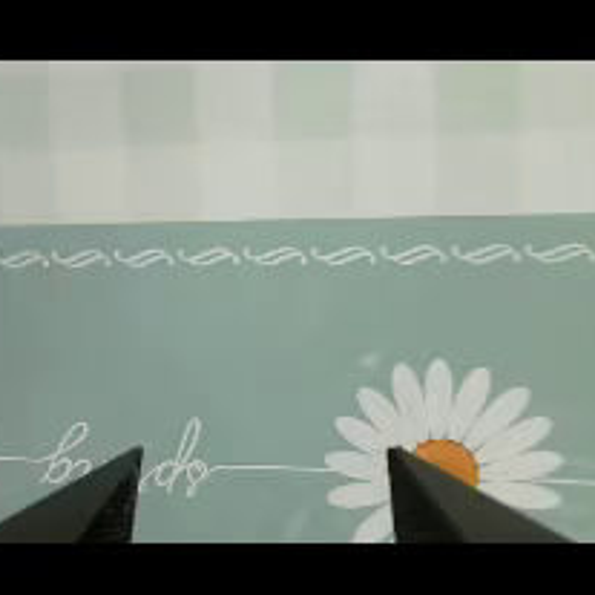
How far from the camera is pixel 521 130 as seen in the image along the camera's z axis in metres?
0.333

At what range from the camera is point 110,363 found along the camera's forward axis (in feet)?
1.151

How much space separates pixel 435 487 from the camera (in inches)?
6.40

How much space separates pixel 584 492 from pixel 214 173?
24.8 cm

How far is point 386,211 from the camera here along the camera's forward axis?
0.338 metres

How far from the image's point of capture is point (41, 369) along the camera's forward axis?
354 mm

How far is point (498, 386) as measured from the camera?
1.103 feet

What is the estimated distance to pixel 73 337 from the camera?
0.352 m

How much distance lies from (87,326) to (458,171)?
0.683ft

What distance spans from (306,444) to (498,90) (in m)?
0.200

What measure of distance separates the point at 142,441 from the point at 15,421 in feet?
0.239

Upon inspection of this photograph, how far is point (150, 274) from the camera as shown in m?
0.348

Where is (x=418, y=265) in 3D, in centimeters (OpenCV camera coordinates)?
(6.0, -1.6, 33.7)

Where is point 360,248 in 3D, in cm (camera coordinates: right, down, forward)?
(3.2, -2.5, 33.9)

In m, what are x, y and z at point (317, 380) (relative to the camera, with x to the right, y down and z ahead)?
(0.010, 0.044, 0.343)

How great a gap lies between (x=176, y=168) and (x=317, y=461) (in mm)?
171

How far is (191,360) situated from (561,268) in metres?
0.192

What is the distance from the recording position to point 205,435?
348mm
